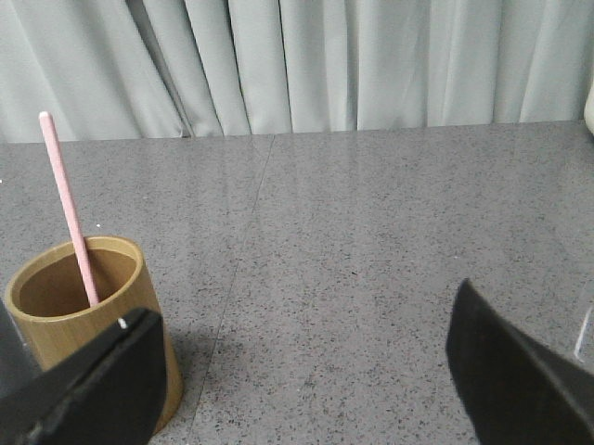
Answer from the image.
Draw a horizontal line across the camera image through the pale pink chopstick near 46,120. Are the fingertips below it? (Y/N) Y
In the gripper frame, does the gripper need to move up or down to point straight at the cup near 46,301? down
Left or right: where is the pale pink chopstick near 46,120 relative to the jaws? left
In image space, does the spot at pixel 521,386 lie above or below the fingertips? below
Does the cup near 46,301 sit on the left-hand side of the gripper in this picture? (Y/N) Y
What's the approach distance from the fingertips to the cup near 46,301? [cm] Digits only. 16.9
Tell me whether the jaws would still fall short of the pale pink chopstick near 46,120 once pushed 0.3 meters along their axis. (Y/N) N
